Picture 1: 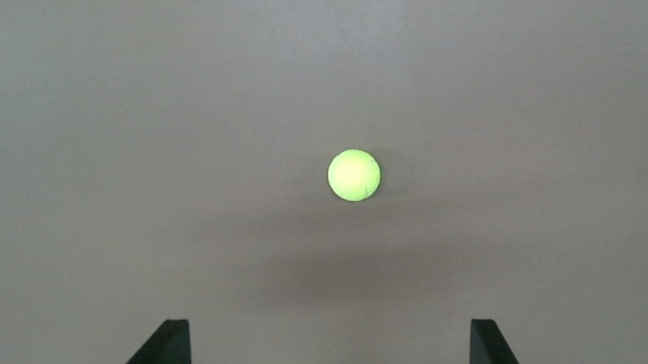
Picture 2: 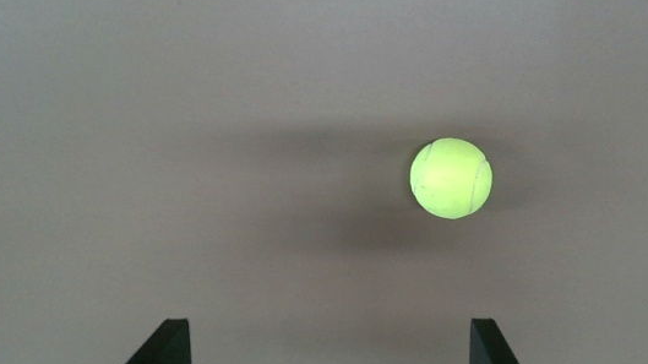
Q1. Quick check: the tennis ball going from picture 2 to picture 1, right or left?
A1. left

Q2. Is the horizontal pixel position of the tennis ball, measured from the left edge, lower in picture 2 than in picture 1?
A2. no

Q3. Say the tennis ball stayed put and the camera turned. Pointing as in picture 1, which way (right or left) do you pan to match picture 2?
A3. left

